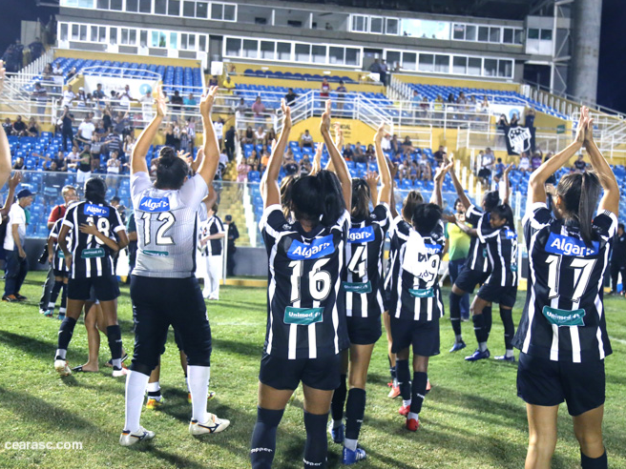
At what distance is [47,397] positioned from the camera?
19.4 ft

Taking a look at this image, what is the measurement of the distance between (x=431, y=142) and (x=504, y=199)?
17469 mm

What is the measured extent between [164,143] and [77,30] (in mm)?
14708

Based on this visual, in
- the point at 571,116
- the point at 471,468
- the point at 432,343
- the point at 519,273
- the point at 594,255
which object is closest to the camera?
the point at 594,255

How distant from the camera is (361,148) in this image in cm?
2288

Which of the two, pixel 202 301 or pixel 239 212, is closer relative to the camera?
pixel 202 301

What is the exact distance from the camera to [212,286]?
42.8ft

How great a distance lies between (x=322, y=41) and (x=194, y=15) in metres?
6.98

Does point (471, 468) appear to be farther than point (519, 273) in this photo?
No

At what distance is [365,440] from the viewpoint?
5265 mm

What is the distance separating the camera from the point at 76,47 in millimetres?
33327

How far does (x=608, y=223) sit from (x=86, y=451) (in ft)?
12.6

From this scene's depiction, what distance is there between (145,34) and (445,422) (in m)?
32.5

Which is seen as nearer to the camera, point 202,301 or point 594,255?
point 594,255

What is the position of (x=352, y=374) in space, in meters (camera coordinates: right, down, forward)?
(0.30, 1.05, 4.99)

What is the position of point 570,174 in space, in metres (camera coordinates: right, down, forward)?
(1.51, -0.35, 3.91)

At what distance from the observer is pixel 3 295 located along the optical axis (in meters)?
11.8

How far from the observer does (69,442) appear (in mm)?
4889

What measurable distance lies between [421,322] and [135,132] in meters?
19.2

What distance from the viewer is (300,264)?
3712 mm

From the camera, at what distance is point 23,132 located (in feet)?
70.1

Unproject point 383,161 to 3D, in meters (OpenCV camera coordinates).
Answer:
(0.56, -0.59, 5.32)

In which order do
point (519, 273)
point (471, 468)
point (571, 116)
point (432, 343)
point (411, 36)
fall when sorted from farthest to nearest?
point (411, 36)
point (571, 116)
point (519, 273)
point (432, 343)
point (471, 468)
